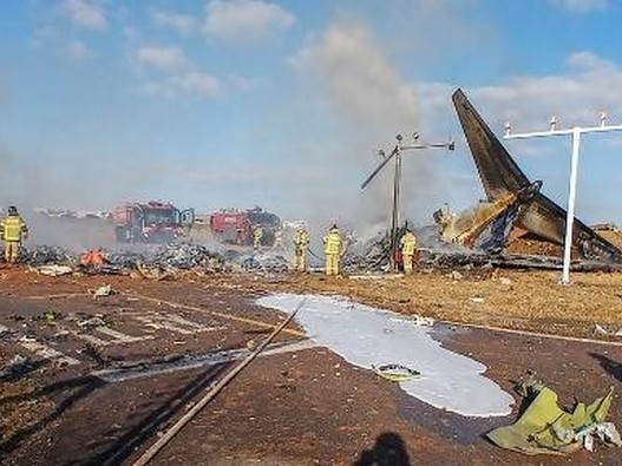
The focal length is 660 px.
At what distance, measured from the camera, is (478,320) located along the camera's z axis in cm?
1182

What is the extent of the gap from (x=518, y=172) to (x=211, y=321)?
1442 cm

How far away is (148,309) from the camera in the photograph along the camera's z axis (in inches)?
449

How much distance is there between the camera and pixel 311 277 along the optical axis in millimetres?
18614

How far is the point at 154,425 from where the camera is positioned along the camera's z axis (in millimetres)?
5355

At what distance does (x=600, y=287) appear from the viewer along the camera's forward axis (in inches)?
679

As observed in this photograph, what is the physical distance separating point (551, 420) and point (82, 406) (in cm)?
404

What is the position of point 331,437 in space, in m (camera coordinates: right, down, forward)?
(0.16, 1.63, 5.31)

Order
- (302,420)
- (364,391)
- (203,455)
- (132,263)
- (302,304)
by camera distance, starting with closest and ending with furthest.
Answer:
1. (203,455)
2. (302,420)
3. (364,391)
4. (302,304)
5. (132,263)

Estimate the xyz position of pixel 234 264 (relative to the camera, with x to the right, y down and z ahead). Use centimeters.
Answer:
(-264, 110, 2267)

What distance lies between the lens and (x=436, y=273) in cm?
2050

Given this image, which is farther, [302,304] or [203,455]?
[302,304]

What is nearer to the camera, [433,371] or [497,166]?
[433,371]

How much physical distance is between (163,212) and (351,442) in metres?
33.4

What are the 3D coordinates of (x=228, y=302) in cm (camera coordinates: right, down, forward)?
(-162, 136, 1290)

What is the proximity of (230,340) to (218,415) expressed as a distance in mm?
3325

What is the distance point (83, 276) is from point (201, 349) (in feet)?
29.0

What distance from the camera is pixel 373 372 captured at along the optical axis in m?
7.52

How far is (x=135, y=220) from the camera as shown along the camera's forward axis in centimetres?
3704

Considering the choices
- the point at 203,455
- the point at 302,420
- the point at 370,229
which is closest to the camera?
the point at 203,455

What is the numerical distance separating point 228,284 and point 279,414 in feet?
34.3

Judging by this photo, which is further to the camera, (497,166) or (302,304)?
(497,166)

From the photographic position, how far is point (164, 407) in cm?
583
